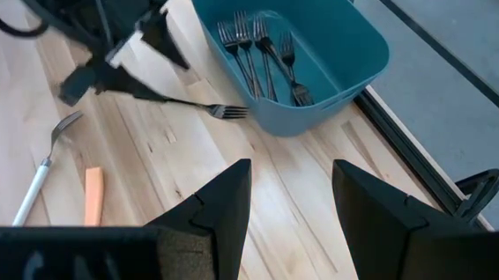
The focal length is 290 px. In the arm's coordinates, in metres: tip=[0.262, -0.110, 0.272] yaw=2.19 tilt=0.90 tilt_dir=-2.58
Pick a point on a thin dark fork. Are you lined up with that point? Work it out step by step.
Thin dark fork: pixel (229, 42)
Spot straight below the gripper: (259, 255)
Gap right in the picture ~ -0.056 m
Gap up in the picture ~ 0.320 m
Picture right, in the arm's axes = (cos(yaw), sin(yaw)) = (cos(2.19), sin(2.19)) = (-0.580, 0.814)
Picture up, in the arm's axes = (-sin(yaw), cos(yaw)) = (-0.814, -0.580)
Move = gap right * picture right + gap up * picture up = -0.056 * (-0.580, 0.814) + 0.320 * (-0.814, -0.580) = (-0.228, -0.231) m
Goal = tip + move = (0.262, -0.110) + (-0.228, -0.231) = (0.034, -0.341) m
Length of the move = sqrt((-0.228)**2 + (-0.231)**2) = 0.325 m
Lined up (within 0.02 m)? 0.325 >= 0.02, so no
